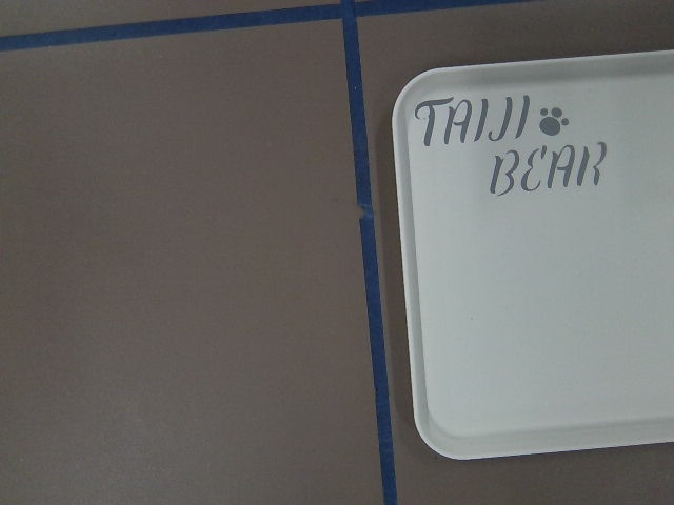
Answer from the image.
the surface at [91, 41] ↔ the plate near [547, 275] distance	13.8 inches
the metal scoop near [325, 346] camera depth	not found
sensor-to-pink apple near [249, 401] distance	no pink apple visible
the surface at [304, 157] distance from viewpoint	13.2 inches
